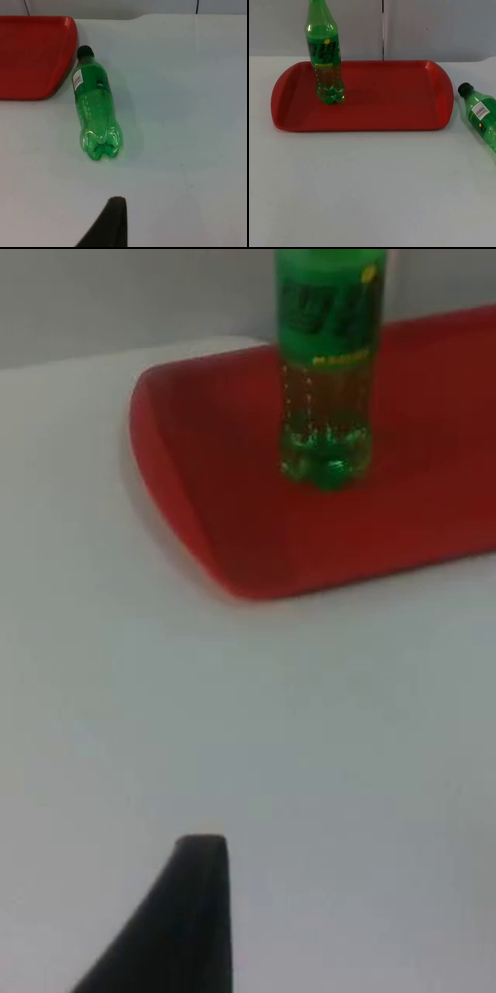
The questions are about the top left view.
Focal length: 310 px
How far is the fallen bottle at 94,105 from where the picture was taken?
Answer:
around 47.4 centimetres
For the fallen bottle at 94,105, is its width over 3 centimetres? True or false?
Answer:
true
